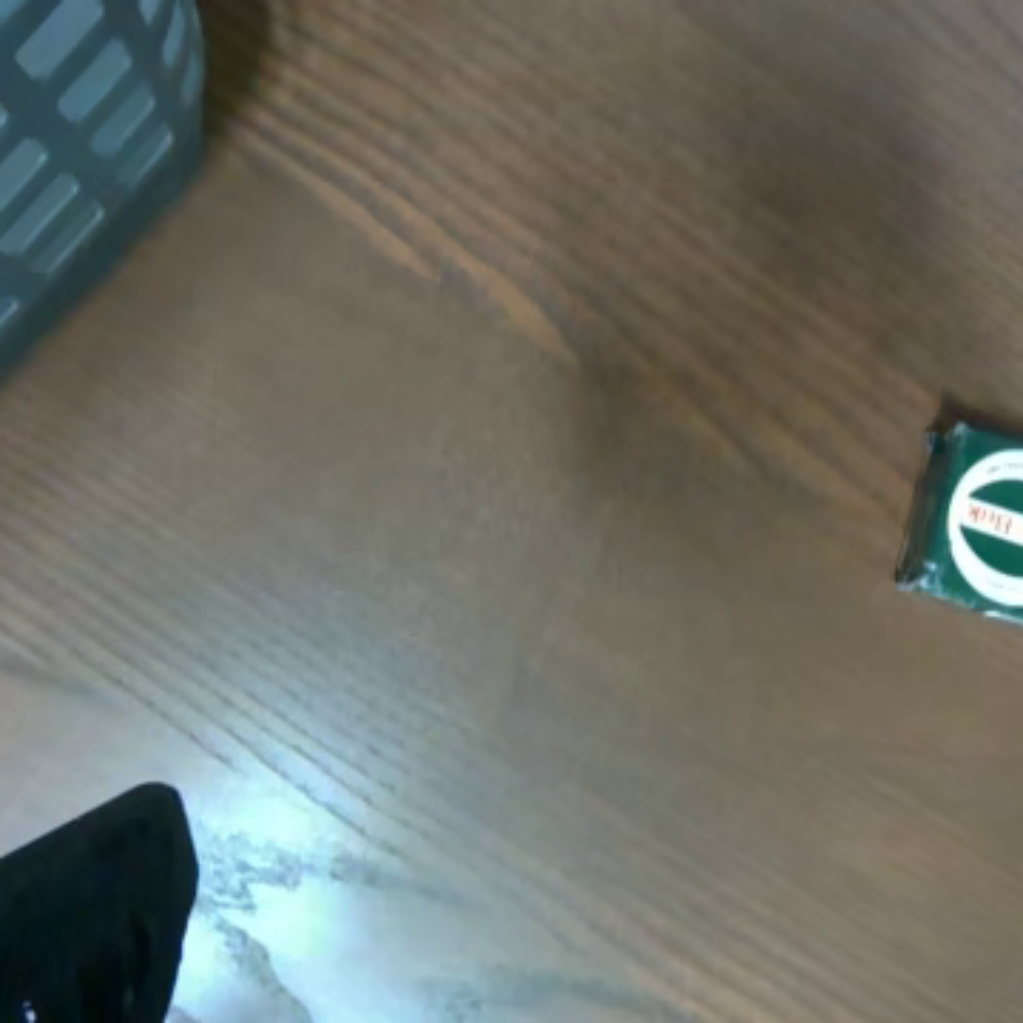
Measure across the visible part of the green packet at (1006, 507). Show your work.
Physical span: about 6.4 cm
Endpoints: (981, 612), (1022, 441)
Span in the image = sqrt((1022 - 981)^2 + (612 - 441)^2) = 176 px
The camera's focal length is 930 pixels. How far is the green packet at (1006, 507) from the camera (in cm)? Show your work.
Depth = focal length * physical span / span in the image = 930 * 6.4 / 176 = 33.8 cm
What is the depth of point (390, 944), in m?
0.31
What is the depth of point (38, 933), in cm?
7.2
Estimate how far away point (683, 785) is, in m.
0.33
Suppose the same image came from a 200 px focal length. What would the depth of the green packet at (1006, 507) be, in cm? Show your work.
Depth = focal length * physical span / span in the image = 200 * 6.4 / 176 = 7.3 cm
